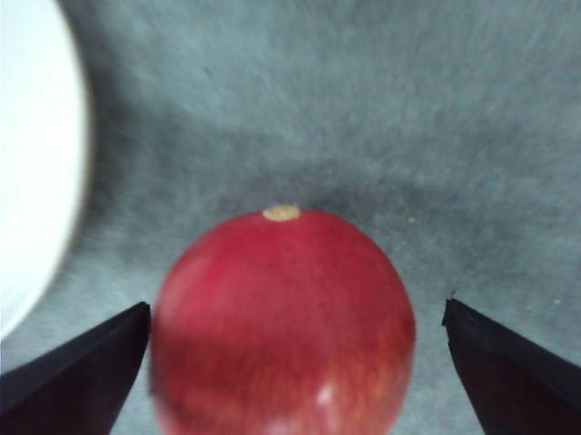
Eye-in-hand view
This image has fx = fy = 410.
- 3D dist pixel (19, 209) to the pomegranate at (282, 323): 14.3 cm
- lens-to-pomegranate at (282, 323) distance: 9.3 cm
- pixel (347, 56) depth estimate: 15.5 cm
